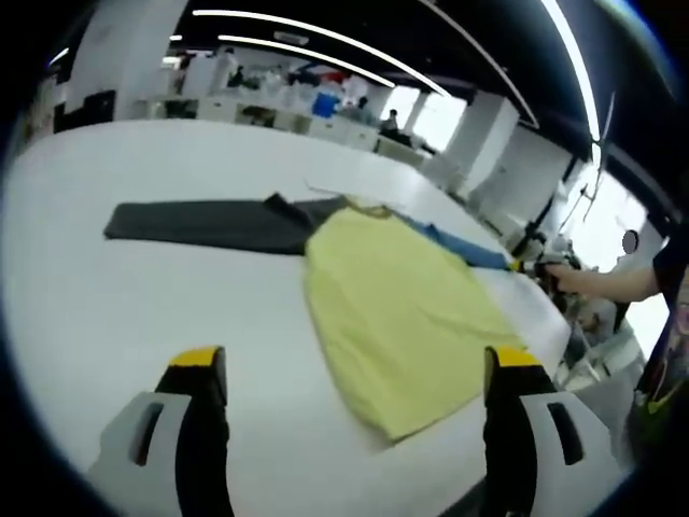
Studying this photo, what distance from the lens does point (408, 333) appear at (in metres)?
0.257

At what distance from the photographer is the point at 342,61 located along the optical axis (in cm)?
486.0

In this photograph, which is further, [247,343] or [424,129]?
[424,129]

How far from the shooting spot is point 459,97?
14.302 feet

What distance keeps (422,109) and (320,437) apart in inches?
274.91

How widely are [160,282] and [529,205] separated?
5083mm

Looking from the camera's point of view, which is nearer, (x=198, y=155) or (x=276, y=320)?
(x=276, y=320)

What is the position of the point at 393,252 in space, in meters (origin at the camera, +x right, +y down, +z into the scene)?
(0.069, 0.001, 0.390)

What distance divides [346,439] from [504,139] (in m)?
5.056

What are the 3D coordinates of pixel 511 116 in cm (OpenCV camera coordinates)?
(312.7, -266.7, 309.8)

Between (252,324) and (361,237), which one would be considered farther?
(361,237)

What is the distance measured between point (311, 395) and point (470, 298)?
1.067 ft

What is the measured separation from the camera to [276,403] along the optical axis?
145mm

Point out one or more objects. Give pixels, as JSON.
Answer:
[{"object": "broad white table", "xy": [129, 312]}]

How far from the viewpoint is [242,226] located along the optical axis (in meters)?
0.294

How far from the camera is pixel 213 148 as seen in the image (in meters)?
0.493

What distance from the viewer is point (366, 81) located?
5538 mm

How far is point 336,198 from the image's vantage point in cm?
46.3
